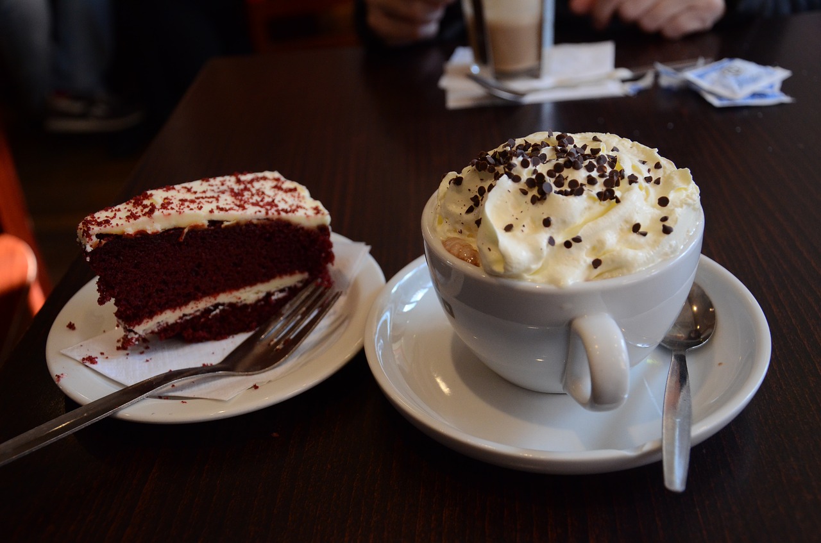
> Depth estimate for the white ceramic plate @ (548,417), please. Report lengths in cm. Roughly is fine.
About 36 centimeters.
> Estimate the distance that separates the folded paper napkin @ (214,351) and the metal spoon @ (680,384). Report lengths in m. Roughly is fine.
roughly 0.22 meters
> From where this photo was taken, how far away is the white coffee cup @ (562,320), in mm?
The camera is 332 millimeters from the white coffee cup @ (562,320).
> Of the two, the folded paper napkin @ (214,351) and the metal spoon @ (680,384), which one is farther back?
The folded paper napkin is farther.
